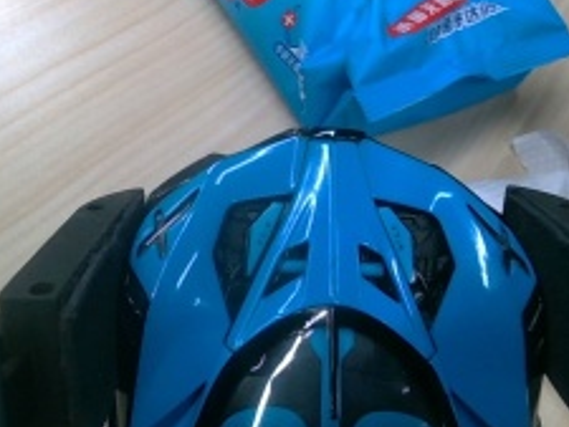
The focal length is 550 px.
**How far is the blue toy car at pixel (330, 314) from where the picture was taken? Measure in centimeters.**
7.1 centimeters.

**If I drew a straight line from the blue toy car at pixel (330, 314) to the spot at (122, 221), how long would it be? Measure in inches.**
1.4 inches.

